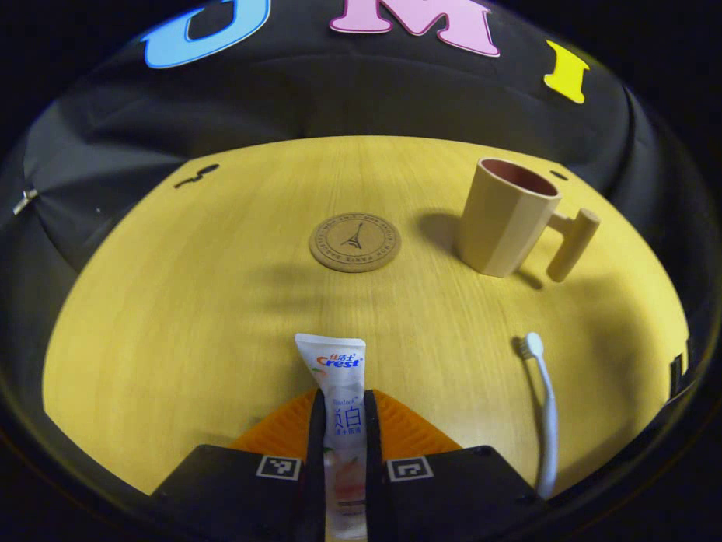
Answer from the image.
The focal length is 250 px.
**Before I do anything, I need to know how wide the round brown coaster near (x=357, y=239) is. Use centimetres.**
The round brown coaster near (x=357, y=239): about 8.9 centimetres.

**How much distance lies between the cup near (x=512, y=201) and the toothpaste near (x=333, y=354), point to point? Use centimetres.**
Best guess: 16.8 centimetres.

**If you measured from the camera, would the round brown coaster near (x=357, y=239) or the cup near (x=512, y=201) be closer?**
I'd say the cup.

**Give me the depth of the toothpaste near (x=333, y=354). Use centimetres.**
13.5 centimetres.

